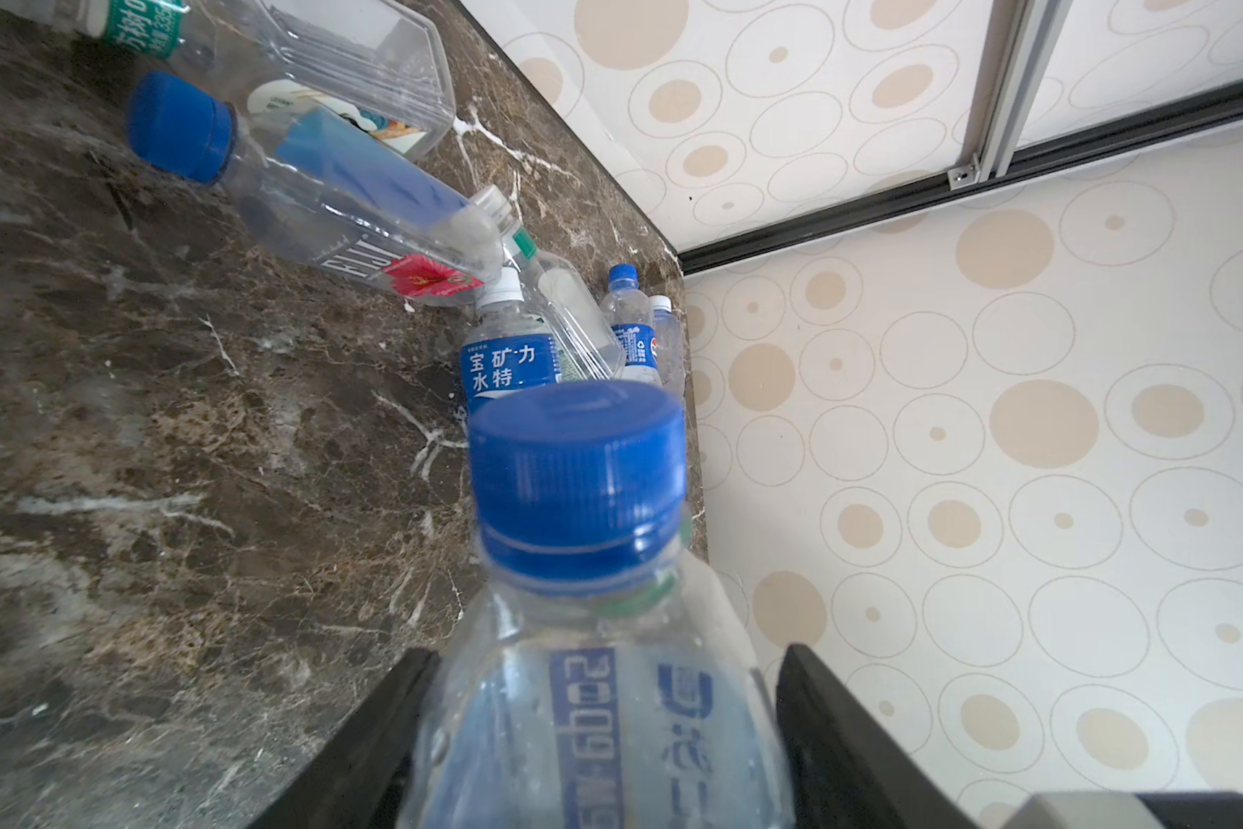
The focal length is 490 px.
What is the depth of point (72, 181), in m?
0.171
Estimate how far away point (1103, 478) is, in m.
0.578
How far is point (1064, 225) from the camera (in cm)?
62.7
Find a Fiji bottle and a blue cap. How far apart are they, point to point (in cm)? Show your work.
Fiji bottle: pixel (360, 216), depth ≈ 21.3 cm
Blue cap: pixel (577, 479), depth ≈ 6.0 cm
Difference across the image ≈ 13.3 cm
Depth difference = 21.3 - 6.0 = 15.3 cm
Straight-line distance = √(difference across the image² + depth difference²) = √(13.3² + 15.3²) = 20.3 cm
